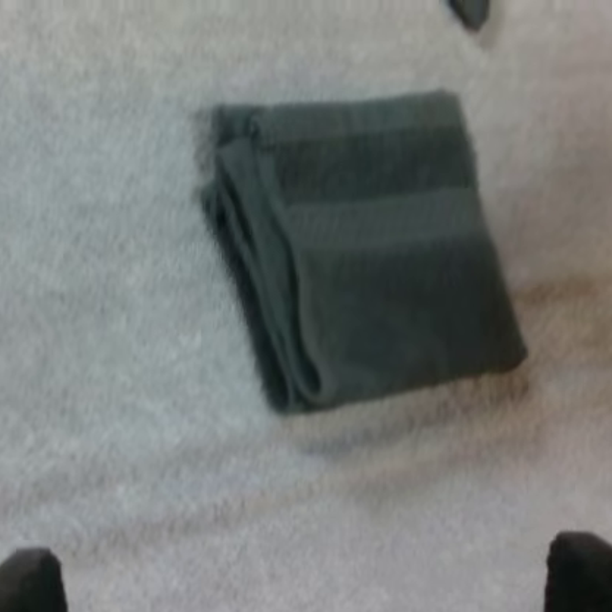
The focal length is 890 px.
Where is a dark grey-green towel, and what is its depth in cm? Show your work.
Position in the image: (344, 209)
Edge pixels: (319, 104), (395, 392)
Apparent span = sqrt((395 - 319)^2 + (392 - 104)^2) = 298 px
Real span: about 14.9 cm
Distance = focal length * real span / apparent span = 890 * 14.9 / 298 = 44.5 cm
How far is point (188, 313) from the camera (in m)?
0.398
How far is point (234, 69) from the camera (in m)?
0.434
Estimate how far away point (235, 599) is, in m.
0.385
